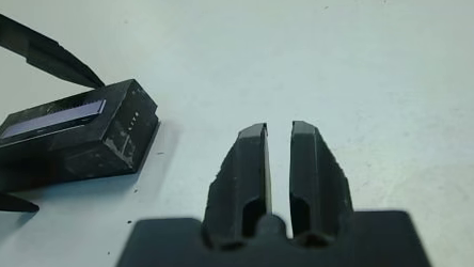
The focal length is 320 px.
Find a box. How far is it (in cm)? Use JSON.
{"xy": [88, 151], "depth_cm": 18.4}
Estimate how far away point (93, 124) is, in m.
0.186
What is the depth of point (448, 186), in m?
0.144
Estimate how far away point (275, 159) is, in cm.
17.6
